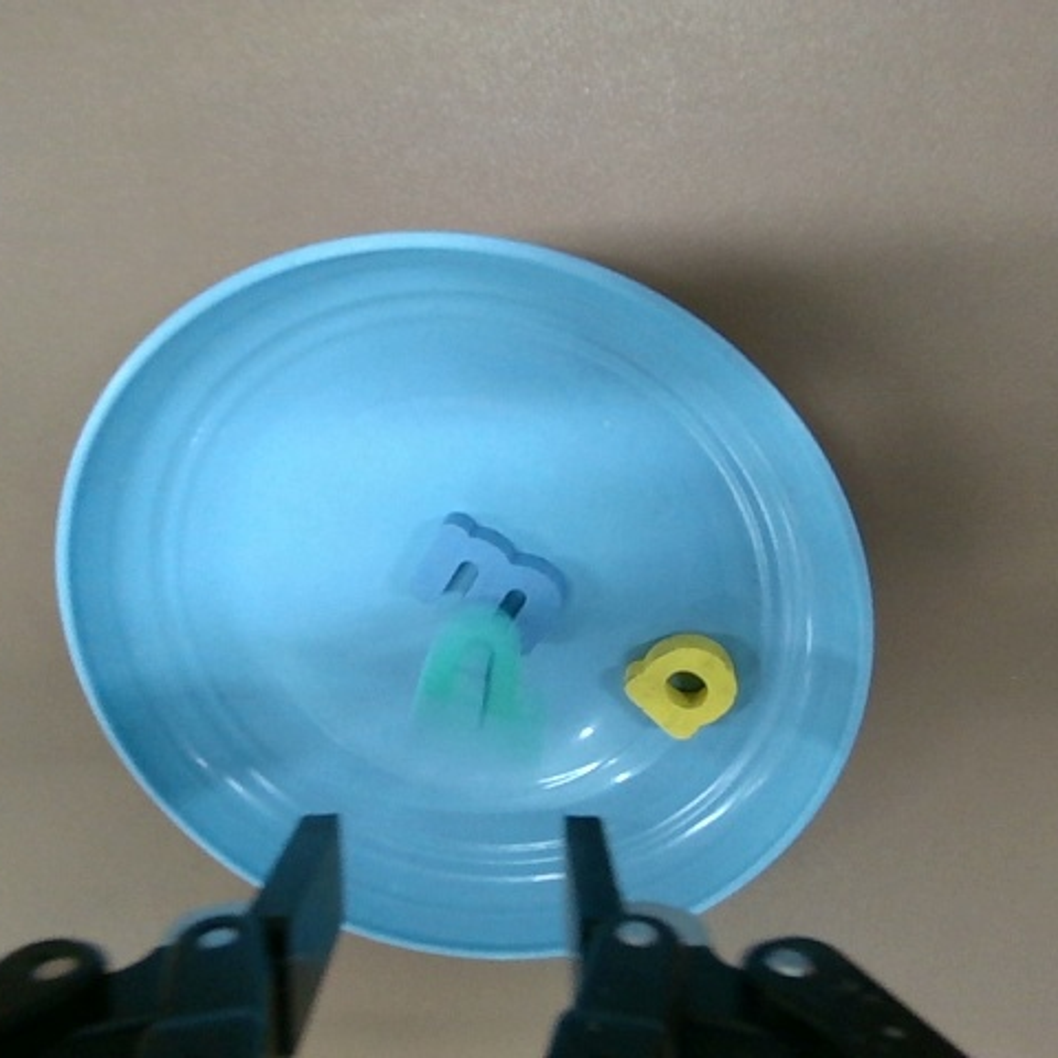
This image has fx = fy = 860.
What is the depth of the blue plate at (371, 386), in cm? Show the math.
Actual span ≈ 19.0 cm
Opposite edges: (94, 413), (839, 771)
Span in pixels = √((839 - 94)² + (771 - 413)²) = 827 px
Depth = focal length · actual span / span in pixels = 860 · 19.0 / 827 = 19.8 cm
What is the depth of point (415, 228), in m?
0.192
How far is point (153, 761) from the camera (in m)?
0.233
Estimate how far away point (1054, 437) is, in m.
0.190
